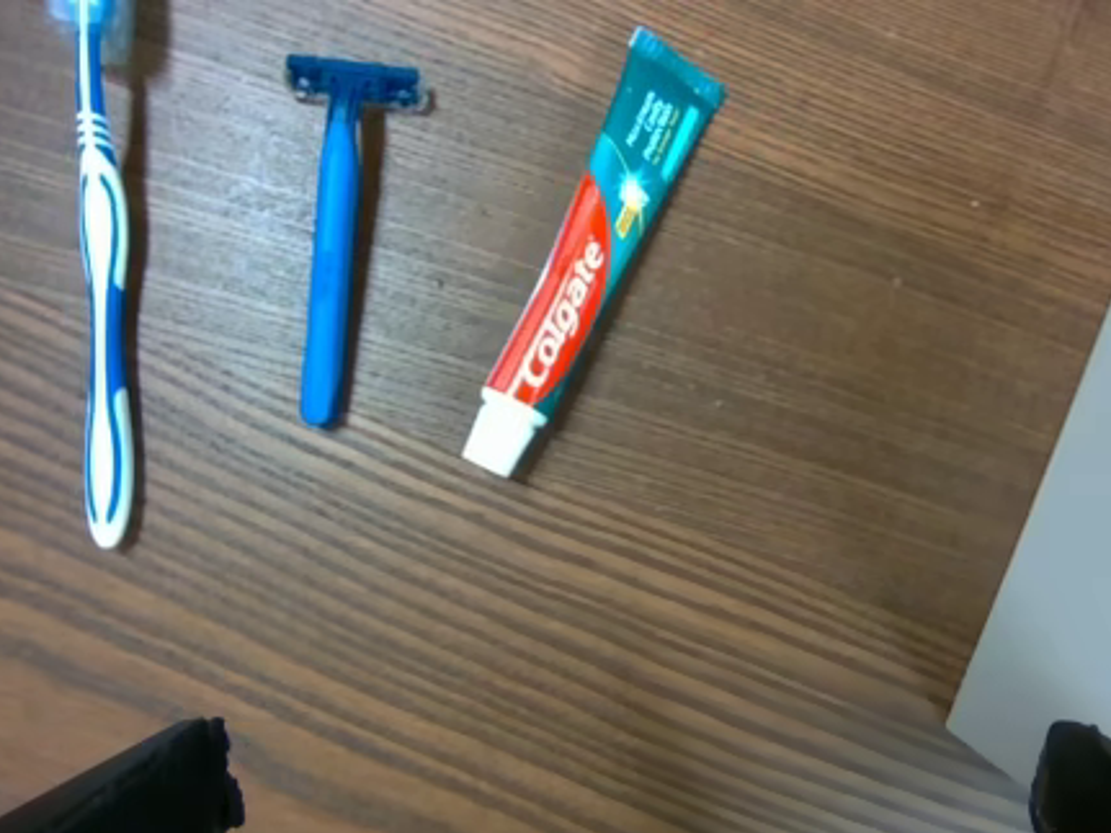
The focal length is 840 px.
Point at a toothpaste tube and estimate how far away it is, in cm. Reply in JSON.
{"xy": [668, 94], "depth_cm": 26.1}
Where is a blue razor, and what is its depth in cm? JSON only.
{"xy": [359, 86], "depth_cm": 25.4}
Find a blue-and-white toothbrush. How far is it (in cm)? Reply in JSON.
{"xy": [106, 455], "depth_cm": 25.4}
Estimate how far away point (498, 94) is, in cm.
26.8
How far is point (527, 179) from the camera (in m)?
0.268
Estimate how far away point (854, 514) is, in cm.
27.7
